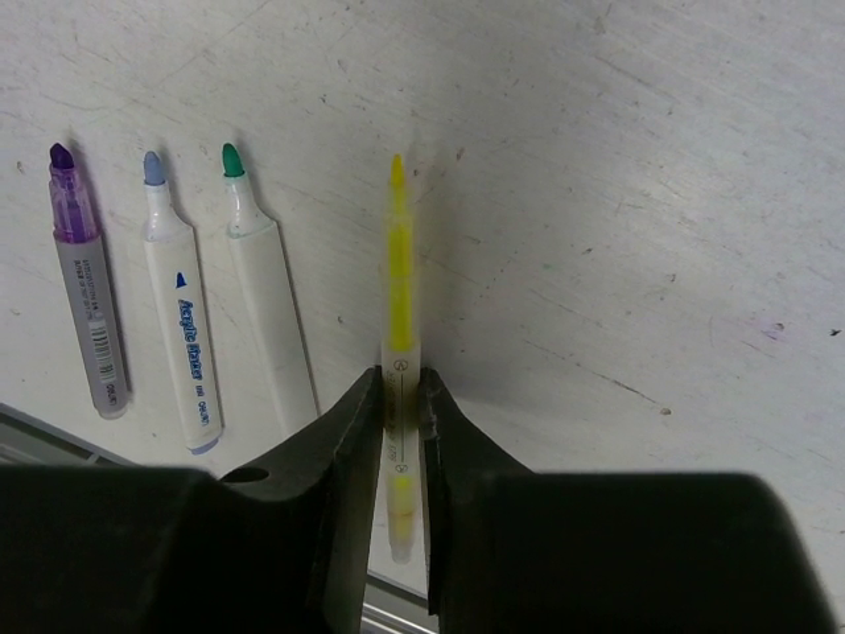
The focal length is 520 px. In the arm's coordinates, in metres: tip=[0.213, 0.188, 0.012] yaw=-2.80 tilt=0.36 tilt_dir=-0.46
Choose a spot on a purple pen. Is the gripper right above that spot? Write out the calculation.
Purple pen: at (77, 237)
Spot straight below the gripper: (400, 382)
Gap right in the picture ~ -0.087 m
Gap up in the picture ~ 0.039 m
Picture right, in the arm's axes = (cos(yaw), sin(yaw)) = (cos(-2.80), sin(-2.80)) = (-0.942, -0.335)
Picture up, in the arm's axes = (-sin(yaw), cos(yaw)) = (0.335, -0.942)
Move = gap right * picture right + gap up * picture up = -0.087 * (-0.942, -0.335) + 0.039 * (0.335, -0.942) = (0.095, -0.008) m
Target = tip + move = (0.213, 0.188) + (0.095, -0.008) = (0.308, 0.180) m
Length of the move = sqrt(0.095**2 + (-0.008)**2) = 0.095 m
Lined up (within 0.02 m)? 0.095 >= 0.02, so no
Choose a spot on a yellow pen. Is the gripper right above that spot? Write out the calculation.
Yellow pen: at (400, 329)
Spot straight below the gripper: (400, 382)
Gap right in the picture ~ 0.001 m
Gap up in the picture ~ 0.022 m
Picture right, in the arm's axes = (cos(yaw), sin(yaw)) = (cos(-2.80), sin(-2.80)) = (-0.942, -0.335)
Picture up, in the arm's axes = (-sin(yaw), cos(yaw)) = (0.335, -0.942)
Move = gap right * picture right + gap up * picture up = 0.001 * (-0.942, -0.335) + 0.022 * (0.335, -0.942) = (0.006, -0.021) m
Target = tip + move = (0.213, 0.188) + (0.006, -0.021) = (0.219, 0.167) m
Length of the move = sqrt(0.006**2 + (-0.021)**2) = 0.022 m
Lined up (within 0.02 m)? 0.022 >= 0.02, so no
